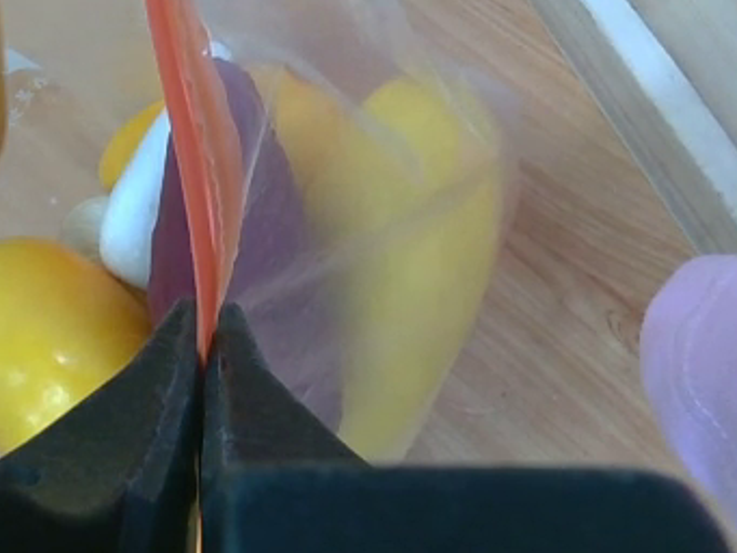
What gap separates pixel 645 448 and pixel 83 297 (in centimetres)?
24.1

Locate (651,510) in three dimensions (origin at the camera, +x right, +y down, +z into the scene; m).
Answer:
(0.011, 0.009, 0.035)

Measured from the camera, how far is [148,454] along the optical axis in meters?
0.080

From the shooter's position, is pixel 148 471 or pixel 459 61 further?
pixel 459 61

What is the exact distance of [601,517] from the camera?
0.034 meters

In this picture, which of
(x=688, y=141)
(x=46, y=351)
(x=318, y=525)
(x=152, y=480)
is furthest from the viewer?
(x=688, y=141)

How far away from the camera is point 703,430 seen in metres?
0.176

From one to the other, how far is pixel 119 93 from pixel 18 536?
37.5 cm

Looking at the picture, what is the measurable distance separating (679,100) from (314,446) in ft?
0.910

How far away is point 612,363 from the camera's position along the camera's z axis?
36.6cm

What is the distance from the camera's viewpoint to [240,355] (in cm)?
11.4

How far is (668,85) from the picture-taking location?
1.062 ft

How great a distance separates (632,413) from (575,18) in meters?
0.161

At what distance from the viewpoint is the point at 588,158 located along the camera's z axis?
374mm

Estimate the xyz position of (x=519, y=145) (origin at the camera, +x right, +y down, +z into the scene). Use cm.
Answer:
(6.5, -5.7, 37.6)

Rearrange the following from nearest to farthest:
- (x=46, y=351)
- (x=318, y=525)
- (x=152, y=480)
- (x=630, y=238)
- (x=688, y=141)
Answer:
(x=318, y=525) < (x=152, y=480) < (x=46, y=351) < (x=688, y=141) < (x=630, y=238)

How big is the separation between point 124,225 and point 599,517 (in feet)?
0.707

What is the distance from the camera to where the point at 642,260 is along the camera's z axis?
1.212ft

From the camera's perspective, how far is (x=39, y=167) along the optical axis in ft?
1.254

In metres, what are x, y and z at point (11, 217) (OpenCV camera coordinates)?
(-0.169, -0.028, 0.380)

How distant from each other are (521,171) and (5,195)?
0.783ft

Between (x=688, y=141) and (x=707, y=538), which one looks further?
(x=688, y=141)

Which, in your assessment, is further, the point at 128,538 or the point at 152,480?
the point at 152,480
